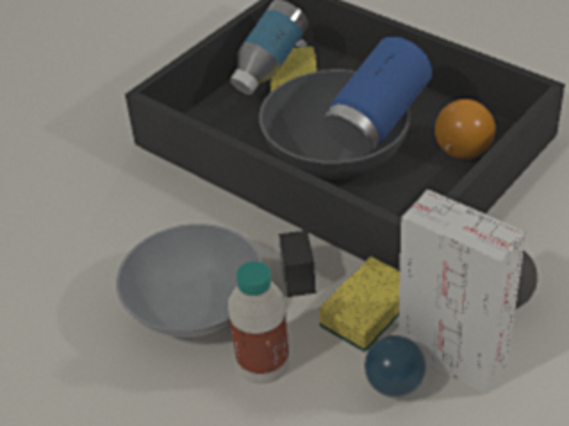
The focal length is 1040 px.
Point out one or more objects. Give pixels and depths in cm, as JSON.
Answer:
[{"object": "bowl", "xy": [184, 278], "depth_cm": 107.2}, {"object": "bottle", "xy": [259, 325], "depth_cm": 91.7}, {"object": "box", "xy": [459, 287], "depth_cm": 88.1}, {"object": "jar", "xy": [377, 95], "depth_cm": 110.4}]

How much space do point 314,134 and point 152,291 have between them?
0.295 m

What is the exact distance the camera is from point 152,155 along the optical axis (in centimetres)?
122.6

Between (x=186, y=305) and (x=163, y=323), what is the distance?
0.032 meters

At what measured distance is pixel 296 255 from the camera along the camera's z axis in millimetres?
1028

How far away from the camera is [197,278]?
3.516ft

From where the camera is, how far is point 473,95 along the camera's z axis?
1.247m

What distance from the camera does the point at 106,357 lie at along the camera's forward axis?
100.9 cm

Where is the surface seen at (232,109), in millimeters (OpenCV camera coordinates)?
(-63, -127, 1277)

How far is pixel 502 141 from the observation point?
3.589 ft

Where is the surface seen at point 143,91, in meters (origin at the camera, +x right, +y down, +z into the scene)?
(-0.161, -0.139, 1.199)

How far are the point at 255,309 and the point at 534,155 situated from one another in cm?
43.3

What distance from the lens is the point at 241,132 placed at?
1.244m

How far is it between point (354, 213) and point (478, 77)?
11.44 inches

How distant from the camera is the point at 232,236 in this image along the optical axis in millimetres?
1061
